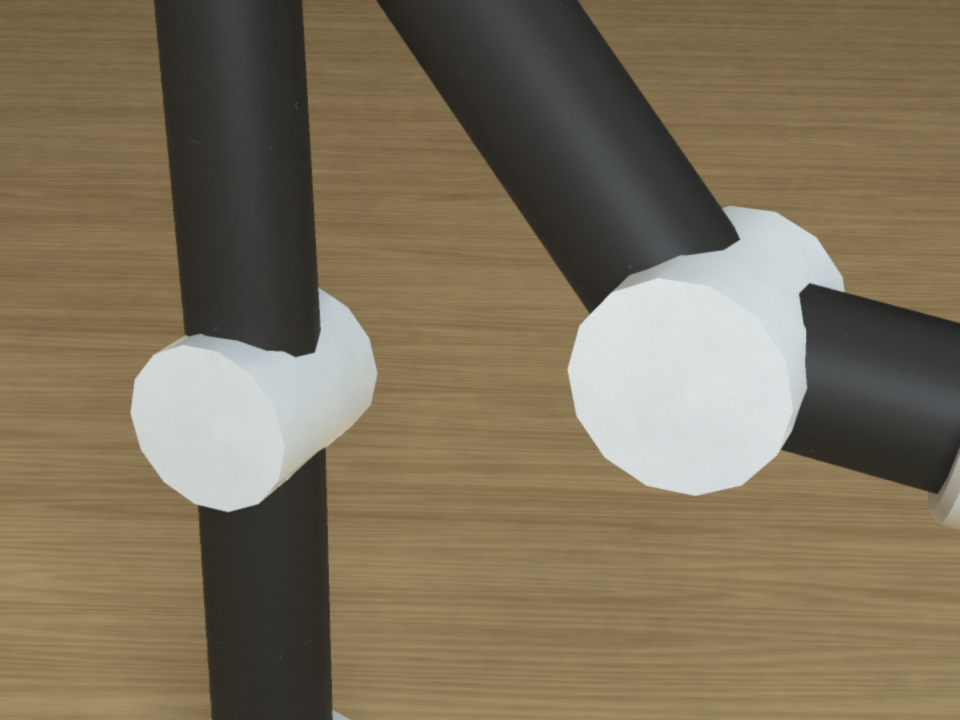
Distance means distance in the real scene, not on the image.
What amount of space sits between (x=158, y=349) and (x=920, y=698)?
585mm

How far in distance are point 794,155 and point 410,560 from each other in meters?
0.857

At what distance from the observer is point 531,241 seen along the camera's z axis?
1.320 metres

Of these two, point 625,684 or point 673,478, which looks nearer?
point 673,478

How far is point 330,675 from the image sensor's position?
62.4 centimetres

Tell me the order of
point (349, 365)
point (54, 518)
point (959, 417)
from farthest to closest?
point (54, 518) → point (349, 365) → point (959, 417)

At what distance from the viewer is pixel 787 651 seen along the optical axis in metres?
0.775

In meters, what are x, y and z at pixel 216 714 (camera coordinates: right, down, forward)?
(-0.103, 0.138, 0.616)

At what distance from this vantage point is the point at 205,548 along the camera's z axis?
1.924ft

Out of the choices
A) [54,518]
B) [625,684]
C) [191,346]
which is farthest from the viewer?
[54,518]

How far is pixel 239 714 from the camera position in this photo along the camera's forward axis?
606 mm

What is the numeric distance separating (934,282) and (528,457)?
1.483 ft

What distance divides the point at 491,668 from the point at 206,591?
0.671 feet

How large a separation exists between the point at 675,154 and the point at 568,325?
71.2 cm

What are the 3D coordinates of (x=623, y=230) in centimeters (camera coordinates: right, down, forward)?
(3.9, -3.5, 43.1)

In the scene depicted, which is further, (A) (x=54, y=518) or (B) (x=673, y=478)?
(A) (x=54, y=518)

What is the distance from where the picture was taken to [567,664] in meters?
0.762

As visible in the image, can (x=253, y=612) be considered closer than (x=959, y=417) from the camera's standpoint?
No

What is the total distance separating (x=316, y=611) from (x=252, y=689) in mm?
38

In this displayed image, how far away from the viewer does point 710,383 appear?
41.8 cm

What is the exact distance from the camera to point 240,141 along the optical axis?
515 mm

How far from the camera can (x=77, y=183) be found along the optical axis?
4.744 feet

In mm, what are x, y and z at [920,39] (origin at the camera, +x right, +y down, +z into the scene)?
(576, -419, 2070)
